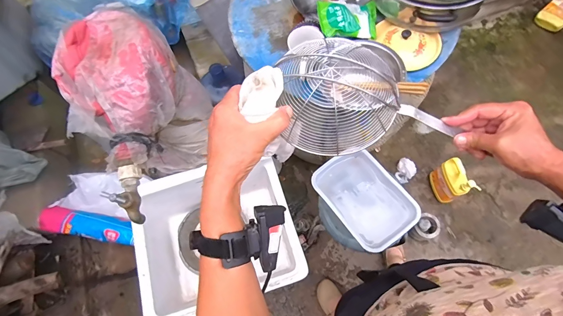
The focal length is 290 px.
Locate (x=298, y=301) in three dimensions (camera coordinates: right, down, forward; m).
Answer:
(0.070, 0.607, 1.235)

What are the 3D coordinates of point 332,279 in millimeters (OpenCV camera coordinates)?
(217, 521, 1250)

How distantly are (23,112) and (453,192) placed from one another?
192.7cm

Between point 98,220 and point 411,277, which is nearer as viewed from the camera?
point 411,277

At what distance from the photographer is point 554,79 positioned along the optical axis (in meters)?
1.448

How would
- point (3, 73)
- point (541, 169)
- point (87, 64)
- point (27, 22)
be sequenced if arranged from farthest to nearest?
1. point (27, 22)
2. point (3, 73)
3. point (87, 64)
4. point (541, 169)

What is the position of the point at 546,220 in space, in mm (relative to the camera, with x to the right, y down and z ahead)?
(318, 75, 351)

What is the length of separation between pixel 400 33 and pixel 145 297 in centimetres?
102.9

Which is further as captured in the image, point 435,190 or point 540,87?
point 540,87

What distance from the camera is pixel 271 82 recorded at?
1.180 ft

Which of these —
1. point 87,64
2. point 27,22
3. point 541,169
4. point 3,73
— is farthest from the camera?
point 27,22

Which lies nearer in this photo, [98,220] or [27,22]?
[98,220]

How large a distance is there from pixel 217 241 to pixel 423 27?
0.758 meters

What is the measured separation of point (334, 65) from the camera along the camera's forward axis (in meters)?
0.342

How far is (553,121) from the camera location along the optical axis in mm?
1392

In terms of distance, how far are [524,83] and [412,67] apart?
1.123m

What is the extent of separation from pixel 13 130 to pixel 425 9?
5.544 feet

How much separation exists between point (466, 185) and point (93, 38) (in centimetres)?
126.5

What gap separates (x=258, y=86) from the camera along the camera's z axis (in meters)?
0.351

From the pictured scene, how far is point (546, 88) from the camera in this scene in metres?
1.436

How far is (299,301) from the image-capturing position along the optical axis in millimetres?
1233

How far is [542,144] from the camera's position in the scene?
338mm

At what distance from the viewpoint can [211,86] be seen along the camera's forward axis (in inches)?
45.78
